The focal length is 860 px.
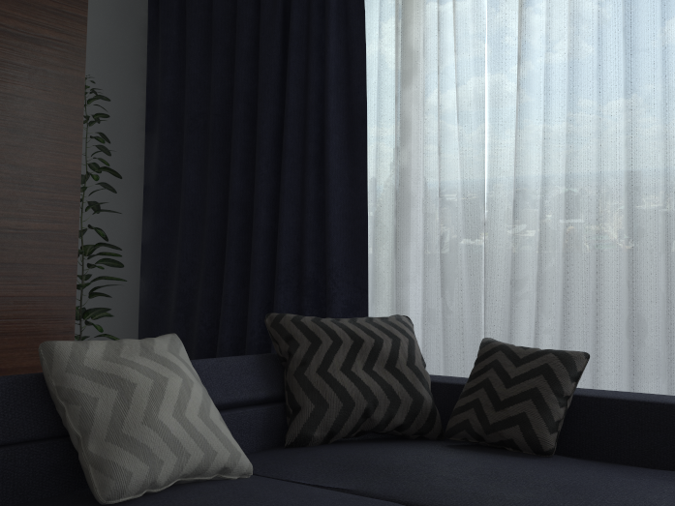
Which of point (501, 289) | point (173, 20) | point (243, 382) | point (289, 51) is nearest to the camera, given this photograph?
point (243, 382)

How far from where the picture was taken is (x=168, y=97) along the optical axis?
4.92m

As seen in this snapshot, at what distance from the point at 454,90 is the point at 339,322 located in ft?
4.60

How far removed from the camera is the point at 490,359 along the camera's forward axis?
9.60ft

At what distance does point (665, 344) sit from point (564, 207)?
2.23 ft

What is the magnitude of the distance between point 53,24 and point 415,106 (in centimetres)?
163

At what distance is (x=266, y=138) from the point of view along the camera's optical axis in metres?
4.42

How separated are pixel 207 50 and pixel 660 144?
2.59 meters

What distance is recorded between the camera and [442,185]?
384 centimetres

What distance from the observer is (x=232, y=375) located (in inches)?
112

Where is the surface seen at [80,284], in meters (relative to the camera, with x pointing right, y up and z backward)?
(-1.17, -0.14, -3.95)

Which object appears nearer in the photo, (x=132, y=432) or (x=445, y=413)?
(x=132, y=432)

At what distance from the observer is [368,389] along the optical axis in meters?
2.90

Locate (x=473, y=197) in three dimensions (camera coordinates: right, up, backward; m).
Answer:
(0.61, 0.25, -3.80)

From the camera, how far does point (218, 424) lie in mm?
2374

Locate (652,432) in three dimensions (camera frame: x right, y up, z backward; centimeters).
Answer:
(98, -56, -264)

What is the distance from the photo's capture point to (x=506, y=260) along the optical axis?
146 inches

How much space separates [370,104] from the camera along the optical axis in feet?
13.7

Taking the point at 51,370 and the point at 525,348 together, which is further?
the point at 525,348

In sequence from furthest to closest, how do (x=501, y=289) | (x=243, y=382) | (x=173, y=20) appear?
1. (x=173, y=20)
2. (x=501, y=289)
3. (x=243, y=382)

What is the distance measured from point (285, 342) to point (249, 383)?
206mm

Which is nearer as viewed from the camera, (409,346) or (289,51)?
(409,346)

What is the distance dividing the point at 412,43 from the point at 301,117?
0.69 metres
